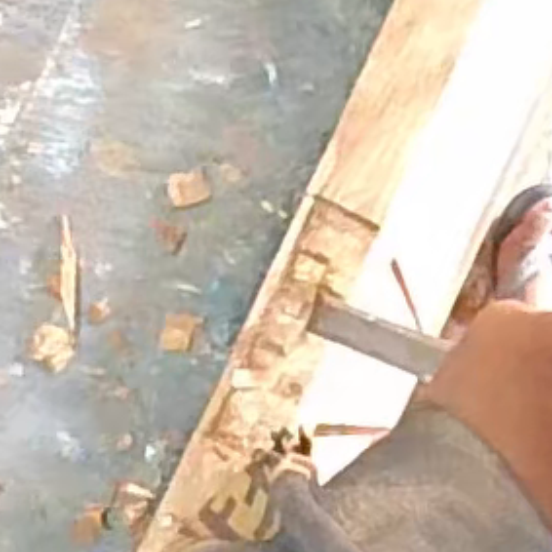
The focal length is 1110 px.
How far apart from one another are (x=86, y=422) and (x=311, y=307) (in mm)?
114

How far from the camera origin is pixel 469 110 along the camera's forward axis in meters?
1.162

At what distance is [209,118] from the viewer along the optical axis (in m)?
0.480

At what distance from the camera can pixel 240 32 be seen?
1.580 feet

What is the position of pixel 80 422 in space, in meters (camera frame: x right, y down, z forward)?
(-0.085, 0.063, 0.475)

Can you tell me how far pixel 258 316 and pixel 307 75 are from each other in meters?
0.112

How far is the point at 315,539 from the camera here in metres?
0.314

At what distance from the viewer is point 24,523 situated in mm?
470

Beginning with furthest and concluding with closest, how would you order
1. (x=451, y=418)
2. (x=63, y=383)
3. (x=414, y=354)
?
(x=63, y=383)
(x=414, y=354)
(x=451, y=418)

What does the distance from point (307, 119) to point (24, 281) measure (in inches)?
5.60

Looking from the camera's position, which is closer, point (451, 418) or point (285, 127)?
point (451, 418)

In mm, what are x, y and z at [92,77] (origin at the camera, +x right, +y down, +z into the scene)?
(-80, -87, 482)

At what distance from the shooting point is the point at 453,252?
1.181 meters

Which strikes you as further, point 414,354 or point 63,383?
point 63,383

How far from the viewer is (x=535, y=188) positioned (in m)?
1.227

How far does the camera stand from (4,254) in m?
0.481

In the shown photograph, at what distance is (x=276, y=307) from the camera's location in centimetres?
44.3

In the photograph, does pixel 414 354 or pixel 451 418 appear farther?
pixel 414 354

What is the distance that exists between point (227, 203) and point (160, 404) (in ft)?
0.299

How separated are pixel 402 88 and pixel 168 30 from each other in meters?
0.109

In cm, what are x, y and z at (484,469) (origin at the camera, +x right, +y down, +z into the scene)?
(6.0, 5.5, 32.2)

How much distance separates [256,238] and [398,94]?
0.087 meters

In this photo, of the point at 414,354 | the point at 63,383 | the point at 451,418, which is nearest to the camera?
the point at 451,418
